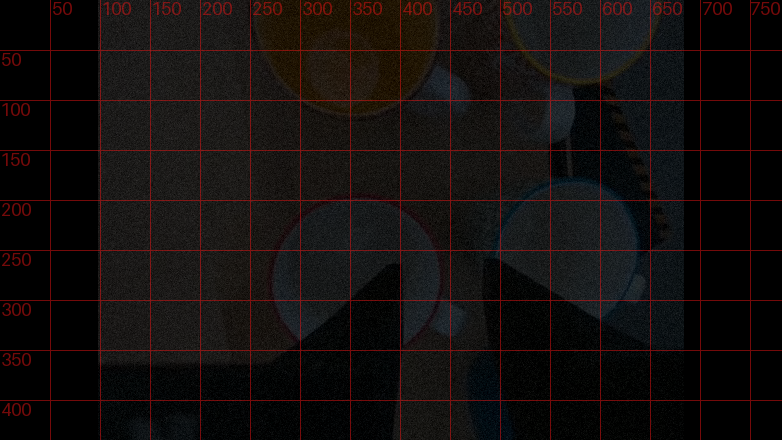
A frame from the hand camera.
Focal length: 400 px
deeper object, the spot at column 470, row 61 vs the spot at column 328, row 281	The spot at column 470, row 61.
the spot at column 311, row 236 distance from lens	7.4 inches.
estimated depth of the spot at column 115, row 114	11.7 inches.
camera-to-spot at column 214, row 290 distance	12.8 inches.
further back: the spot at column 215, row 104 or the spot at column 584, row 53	The spot at column 215, row 104.
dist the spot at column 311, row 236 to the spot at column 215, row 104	7.2 inches.
